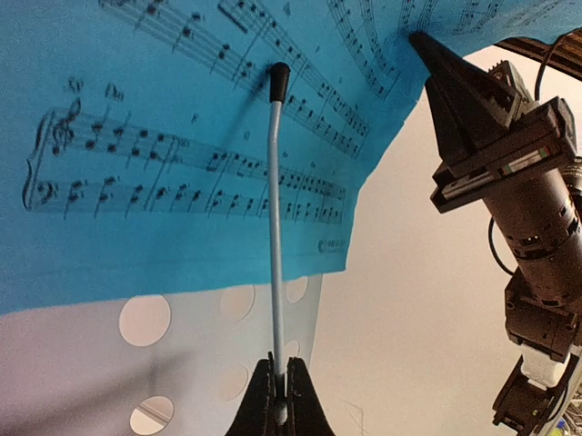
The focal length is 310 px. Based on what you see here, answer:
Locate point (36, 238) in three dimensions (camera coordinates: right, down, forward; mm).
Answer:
(-60, 6, 58)

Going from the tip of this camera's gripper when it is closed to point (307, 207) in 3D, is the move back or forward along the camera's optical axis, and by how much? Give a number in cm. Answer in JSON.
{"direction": "forward", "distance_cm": 6.3}

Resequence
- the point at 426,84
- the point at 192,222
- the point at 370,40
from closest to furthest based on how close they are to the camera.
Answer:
the point at 192,222
the point at 370,40
the point at 426,84

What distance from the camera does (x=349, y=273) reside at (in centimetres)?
51.6

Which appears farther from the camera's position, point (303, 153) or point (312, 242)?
point (312, 242)

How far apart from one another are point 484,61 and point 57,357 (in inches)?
25.65

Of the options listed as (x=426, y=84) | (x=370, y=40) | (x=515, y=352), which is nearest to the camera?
(x=370, y=40)

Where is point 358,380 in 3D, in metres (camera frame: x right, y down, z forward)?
(0.143, 0.315, 0.509)

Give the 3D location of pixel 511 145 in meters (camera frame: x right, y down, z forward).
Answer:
(0.115, -0.034, 0.123)

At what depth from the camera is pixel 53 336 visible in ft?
0.204

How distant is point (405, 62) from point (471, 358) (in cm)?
54.0

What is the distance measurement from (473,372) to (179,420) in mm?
573

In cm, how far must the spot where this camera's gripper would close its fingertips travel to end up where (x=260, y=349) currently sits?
5.0

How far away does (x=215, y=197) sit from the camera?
10.3cm

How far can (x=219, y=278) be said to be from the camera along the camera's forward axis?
4.43 inches

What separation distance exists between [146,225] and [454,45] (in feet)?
0.695

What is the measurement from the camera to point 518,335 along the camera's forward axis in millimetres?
196

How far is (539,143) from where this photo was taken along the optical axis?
11.0 centimetres

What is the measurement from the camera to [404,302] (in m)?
0.491

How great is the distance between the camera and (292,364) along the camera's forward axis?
0.280 ft

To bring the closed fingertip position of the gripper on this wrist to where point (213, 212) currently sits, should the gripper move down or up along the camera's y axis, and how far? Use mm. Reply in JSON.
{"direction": "up", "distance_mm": 53}

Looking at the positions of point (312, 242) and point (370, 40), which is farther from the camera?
point (312, 242)

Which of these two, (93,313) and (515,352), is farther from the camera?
(515,352)

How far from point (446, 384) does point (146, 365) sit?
58.6cm

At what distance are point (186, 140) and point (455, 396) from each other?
64.0cm

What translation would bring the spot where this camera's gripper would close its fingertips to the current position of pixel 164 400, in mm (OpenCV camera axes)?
(-44, 18, 2)

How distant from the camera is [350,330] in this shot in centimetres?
51.5
